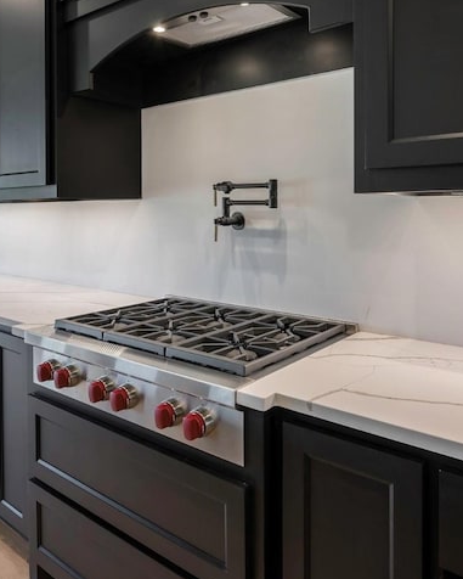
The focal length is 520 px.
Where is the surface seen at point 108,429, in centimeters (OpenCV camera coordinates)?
(-34, 39, 151)

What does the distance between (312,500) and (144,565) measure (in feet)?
1.96

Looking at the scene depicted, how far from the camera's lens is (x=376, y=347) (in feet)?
4.94

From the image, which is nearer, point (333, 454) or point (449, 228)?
point (333, 454)

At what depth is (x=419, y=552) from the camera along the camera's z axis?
3.29 feet

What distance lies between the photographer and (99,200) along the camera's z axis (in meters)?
2.28

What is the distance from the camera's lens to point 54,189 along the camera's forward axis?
204 cm

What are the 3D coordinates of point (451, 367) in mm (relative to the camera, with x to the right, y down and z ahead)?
(534, 184, 1321)

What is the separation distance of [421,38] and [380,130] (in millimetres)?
208

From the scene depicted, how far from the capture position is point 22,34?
2.05 metres

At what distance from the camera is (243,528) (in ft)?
4.02

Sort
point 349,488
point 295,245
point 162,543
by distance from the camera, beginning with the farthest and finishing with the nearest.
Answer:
point 295,245, point 162,543, point 349,488

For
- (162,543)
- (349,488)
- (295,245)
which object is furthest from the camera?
(295,245)

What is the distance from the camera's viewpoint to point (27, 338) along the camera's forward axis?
1717 millimetres

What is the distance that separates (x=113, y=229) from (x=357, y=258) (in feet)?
4.08

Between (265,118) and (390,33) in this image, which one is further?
(265,118)

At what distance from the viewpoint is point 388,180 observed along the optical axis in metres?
1.18

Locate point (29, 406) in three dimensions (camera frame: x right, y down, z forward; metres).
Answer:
(-0.67, 0.38, 1.77)

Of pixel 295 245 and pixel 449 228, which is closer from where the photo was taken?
pixel 449 228

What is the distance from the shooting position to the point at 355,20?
117 cm

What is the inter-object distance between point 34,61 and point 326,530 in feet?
6.32

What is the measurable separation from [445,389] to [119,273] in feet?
5.36

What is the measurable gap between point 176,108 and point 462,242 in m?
1.26
